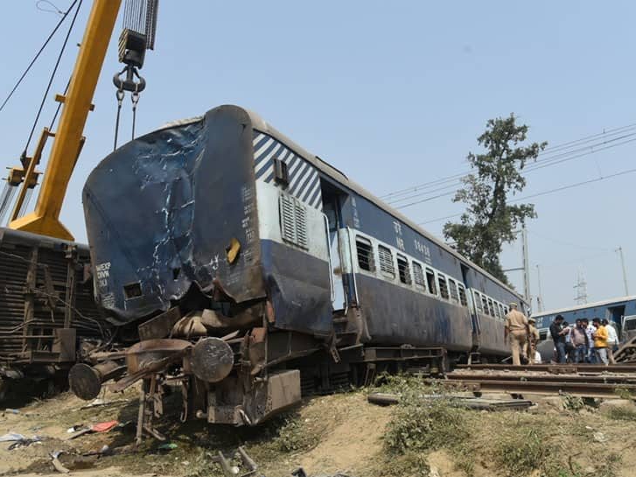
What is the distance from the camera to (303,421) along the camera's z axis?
5925 millimetres

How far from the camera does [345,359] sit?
7.44 m

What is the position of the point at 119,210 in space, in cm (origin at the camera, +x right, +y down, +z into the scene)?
(-246, -35, 671)

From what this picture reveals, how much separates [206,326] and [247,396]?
89 cm

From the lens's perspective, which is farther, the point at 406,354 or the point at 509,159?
the point at 509,159

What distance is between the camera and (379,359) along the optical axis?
25.7 ft

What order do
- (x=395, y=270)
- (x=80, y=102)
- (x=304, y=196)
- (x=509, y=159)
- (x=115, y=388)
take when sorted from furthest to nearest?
(x=509, y=159)
(x=80, y=102)
(x=395, y=270)
(x=304, y=196)
(x=115, y=388)

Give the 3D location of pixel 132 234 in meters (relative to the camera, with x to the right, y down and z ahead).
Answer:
(-2.24, -0.04, 6.55)

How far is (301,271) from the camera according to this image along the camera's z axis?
591 centimetres

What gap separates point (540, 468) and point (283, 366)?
9.68ft

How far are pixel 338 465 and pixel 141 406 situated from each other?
2040 millimetres

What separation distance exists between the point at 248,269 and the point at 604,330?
40.4 ft

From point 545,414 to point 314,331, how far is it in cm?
256

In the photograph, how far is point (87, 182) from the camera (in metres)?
7.03

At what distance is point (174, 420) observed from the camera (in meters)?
6.68

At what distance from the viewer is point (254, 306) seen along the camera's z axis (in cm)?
547

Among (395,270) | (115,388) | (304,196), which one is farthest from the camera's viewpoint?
(395,270)

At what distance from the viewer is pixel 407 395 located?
5.65 metres

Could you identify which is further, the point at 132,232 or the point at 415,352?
the point at 415,352

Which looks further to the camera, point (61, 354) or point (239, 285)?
point (61, 354)

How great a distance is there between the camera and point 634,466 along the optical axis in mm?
3938

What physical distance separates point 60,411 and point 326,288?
5606 millimetres

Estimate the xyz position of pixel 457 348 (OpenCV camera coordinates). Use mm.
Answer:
(3189, 2511, 12222)
